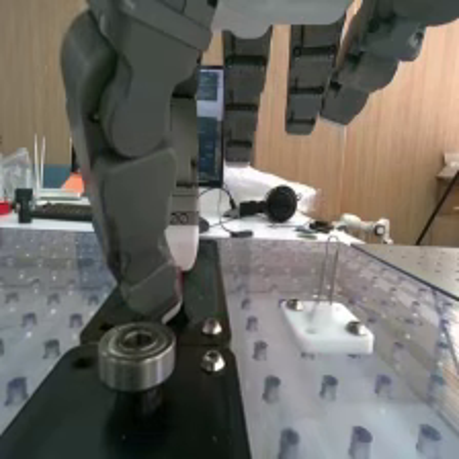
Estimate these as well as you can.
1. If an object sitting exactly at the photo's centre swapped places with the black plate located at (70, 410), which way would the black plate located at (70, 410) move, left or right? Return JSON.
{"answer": "right"}
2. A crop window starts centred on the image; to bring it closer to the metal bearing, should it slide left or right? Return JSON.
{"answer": "left"}
